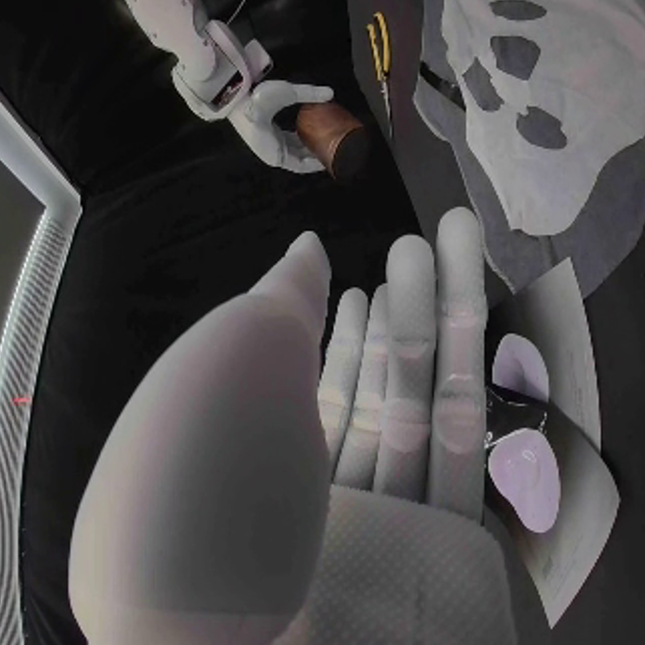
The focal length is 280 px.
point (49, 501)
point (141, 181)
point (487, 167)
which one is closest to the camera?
point (487, 167)

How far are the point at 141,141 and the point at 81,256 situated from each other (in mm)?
571

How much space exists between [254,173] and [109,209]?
81.4cm

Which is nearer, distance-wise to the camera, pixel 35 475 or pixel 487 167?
pixel 487 167

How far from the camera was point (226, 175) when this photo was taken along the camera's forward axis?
99.2cm

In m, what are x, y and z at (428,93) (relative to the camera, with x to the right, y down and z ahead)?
(0.148, -0.240, 0.307)

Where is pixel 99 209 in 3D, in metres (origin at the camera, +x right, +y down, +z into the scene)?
(-1.156, -0.522, 1.091)

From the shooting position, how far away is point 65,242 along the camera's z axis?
1.064 meters

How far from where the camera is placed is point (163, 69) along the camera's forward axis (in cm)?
88.9

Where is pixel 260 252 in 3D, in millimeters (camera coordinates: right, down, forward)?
(-200, -187, 869)

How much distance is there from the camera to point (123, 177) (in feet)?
3.620

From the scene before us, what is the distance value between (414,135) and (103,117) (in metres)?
1.446

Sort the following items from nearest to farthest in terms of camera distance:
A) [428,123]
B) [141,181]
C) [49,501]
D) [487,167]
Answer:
[487,167] < [428,123] < [49,501] < [141,181]

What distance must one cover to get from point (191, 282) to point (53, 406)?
83.6cm

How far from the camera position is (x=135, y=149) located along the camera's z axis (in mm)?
1098

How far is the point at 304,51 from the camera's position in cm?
99.1

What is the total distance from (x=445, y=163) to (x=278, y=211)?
665mm

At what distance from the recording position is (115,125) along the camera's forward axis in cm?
98.5

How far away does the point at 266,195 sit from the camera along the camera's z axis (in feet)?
3.081

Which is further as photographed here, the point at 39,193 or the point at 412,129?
the point at 39,193

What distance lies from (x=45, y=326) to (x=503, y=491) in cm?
174.9

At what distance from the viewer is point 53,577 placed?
1.837ft

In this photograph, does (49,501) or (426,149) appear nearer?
(426,149)
